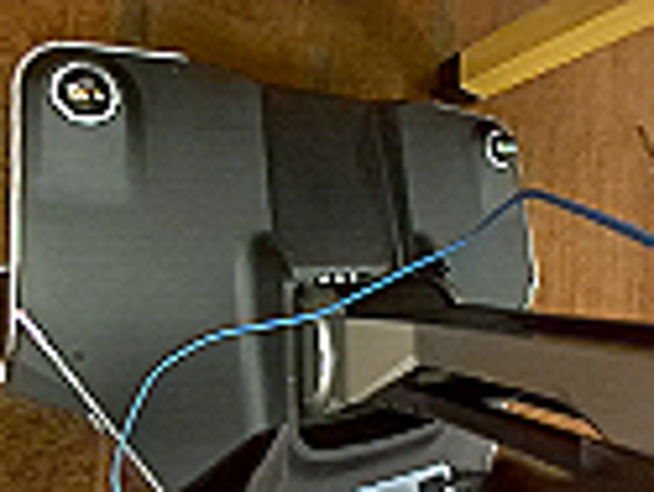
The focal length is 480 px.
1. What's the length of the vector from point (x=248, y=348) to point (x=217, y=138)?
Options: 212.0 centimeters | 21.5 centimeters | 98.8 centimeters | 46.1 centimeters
21.5 centimeters
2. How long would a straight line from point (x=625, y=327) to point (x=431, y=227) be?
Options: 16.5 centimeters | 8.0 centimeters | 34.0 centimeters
34.0 centimeters
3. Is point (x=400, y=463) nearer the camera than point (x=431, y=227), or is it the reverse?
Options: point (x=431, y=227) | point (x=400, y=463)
point (x=400, y=463)
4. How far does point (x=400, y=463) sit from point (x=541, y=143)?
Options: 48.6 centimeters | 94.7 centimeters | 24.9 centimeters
94.7 centimeters
